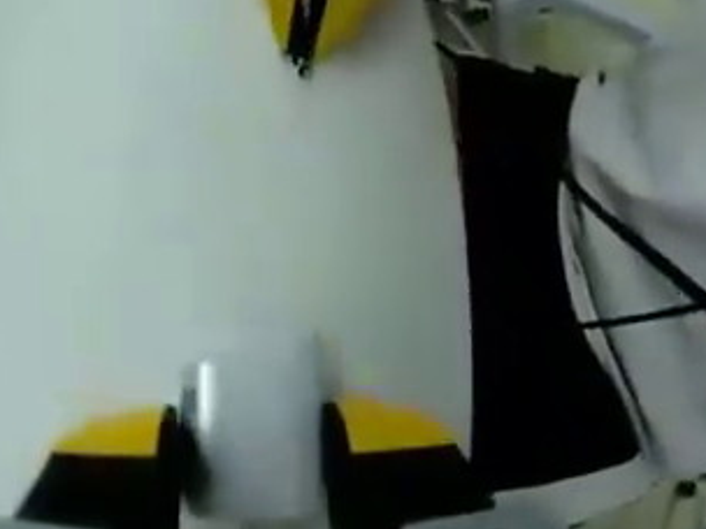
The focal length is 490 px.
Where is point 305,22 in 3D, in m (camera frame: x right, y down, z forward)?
(-0.016, -0.092, 0.171)

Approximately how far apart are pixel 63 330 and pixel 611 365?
1.108ft

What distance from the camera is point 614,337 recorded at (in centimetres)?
31.6

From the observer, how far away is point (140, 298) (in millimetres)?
142

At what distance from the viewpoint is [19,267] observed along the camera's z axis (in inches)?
5.21

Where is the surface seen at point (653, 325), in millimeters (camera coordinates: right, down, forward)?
(210, 51, 291)

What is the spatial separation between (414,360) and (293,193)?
0.07 metres

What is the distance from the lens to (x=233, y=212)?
15.8 cm

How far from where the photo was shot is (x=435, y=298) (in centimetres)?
16.8

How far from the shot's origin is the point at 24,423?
120 millimetres

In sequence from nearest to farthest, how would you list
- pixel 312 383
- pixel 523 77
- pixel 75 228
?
pixel 312 383 → pixel 75 228 → pixel 523 77

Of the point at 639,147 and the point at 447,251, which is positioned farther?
the point at 639,147

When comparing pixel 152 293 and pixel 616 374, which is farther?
pixel 616 374

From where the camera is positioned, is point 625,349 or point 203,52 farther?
point 625,349

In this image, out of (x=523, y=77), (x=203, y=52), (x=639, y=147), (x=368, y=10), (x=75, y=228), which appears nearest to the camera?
(x=75, y=228)

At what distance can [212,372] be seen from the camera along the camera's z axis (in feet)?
0.37

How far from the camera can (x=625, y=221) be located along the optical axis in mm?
303

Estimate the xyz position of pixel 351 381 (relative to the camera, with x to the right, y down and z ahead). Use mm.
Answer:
(1, 37, 152)

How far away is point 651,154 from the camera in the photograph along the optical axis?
0.941ft

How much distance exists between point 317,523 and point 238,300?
0.251 ft

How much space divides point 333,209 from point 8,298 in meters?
0.11

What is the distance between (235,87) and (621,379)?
0.32 m

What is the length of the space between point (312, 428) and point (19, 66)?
174 millimetres
